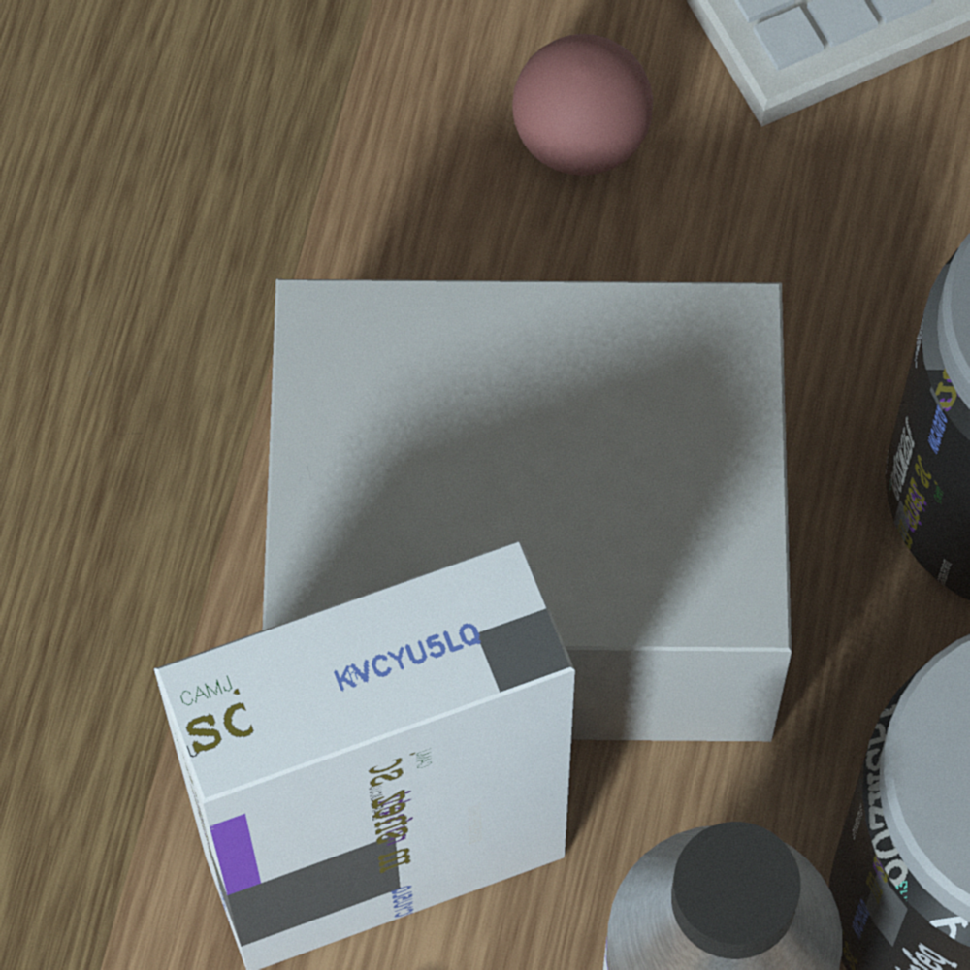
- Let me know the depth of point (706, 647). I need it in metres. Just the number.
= 0.906
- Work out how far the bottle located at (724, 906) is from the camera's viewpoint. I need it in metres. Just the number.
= 0.796
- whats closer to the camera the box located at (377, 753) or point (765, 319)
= box located at (377, 753)
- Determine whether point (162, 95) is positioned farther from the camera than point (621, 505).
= yes
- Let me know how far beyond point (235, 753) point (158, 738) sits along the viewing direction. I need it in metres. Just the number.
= 0.811
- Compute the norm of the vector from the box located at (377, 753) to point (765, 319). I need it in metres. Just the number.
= 0.196
